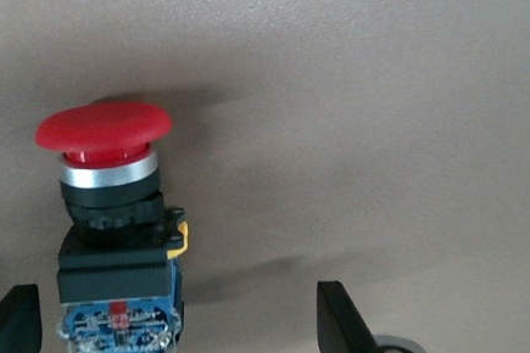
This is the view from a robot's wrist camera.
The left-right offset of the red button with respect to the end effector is 2 cm to the left.
